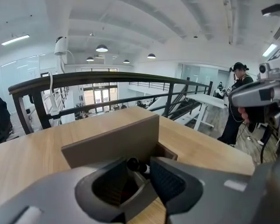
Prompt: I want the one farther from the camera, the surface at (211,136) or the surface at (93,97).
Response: Between the surface at (211,136) and the surface at (93,97), the object deeper in the scene is the surface at (93,97).

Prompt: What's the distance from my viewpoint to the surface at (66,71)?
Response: Relative to the camera, the surface at (66,71) sits at a depth of 419cm.

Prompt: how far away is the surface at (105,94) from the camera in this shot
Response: Along the camera's viewing axis, the surface at (105,94) is 656cm out.

